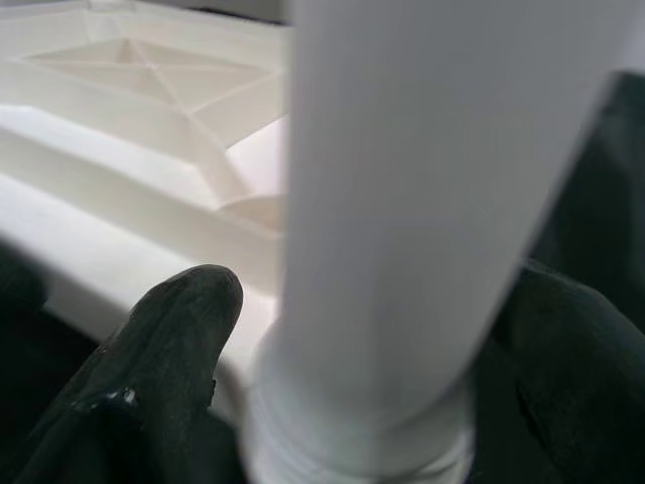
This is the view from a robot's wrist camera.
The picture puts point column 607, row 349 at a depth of 6.2 centimetres.
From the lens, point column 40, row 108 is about 24.4 centimetres away.
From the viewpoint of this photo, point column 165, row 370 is 6.3 centimetres away.
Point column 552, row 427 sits 6.7 centimetres from the camera.
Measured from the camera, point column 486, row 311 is 7.3 centimetres away.
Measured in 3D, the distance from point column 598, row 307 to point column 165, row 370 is 7.0 centimetres.
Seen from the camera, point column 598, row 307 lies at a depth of 6.7 centimetres.
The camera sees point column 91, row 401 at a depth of 5.4 centimetres.
